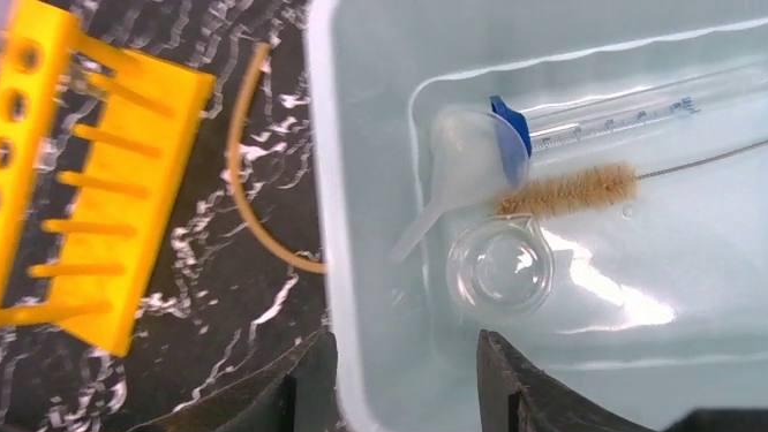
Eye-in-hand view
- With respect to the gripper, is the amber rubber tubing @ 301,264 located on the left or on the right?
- Left, that's it.
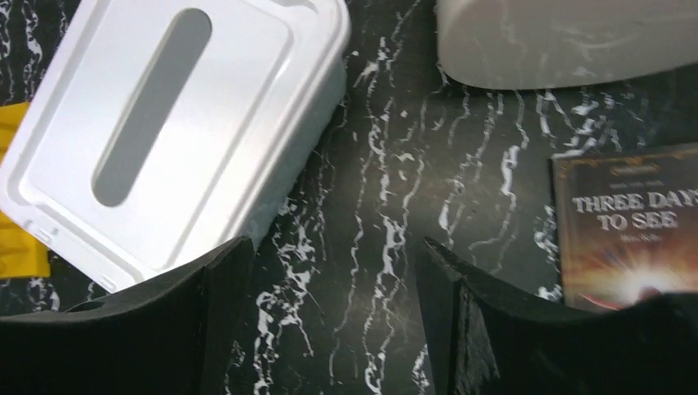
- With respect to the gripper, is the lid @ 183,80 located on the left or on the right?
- Left, that's it.
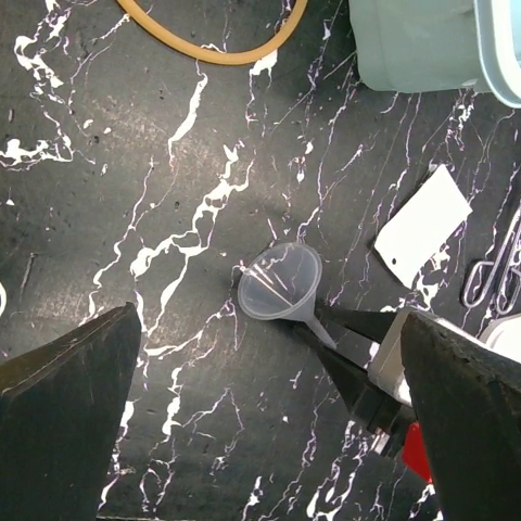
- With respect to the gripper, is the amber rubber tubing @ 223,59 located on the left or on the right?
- Left, that's it.
